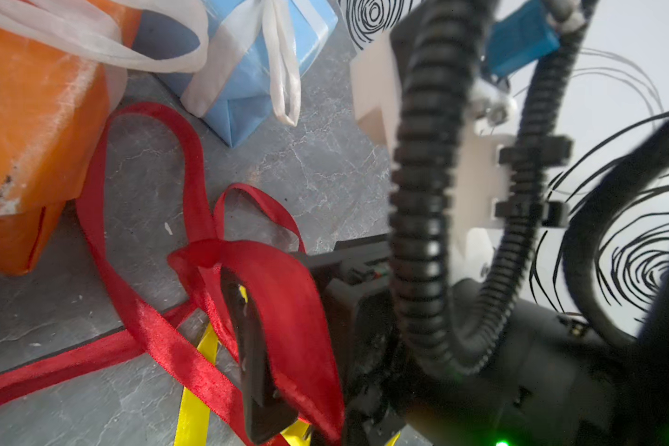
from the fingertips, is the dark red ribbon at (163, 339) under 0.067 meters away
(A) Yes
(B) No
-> (B) No
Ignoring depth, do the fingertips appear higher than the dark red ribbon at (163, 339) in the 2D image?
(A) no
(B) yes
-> (A) no
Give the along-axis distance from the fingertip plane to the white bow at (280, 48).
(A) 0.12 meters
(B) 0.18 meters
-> (B) 0.18 meters
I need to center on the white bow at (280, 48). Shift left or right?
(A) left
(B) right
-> (A) left
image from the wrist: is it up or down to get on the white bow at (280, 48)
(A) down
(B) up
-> (B) up
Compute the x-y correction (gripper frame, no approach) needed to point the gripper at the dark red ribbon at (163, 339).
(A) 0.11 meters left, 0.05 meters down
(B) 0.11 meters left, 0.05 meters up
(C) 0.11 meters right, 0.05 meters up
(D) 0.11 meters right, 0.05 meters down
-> (A) 0.11 meters left, 0.05 meters down
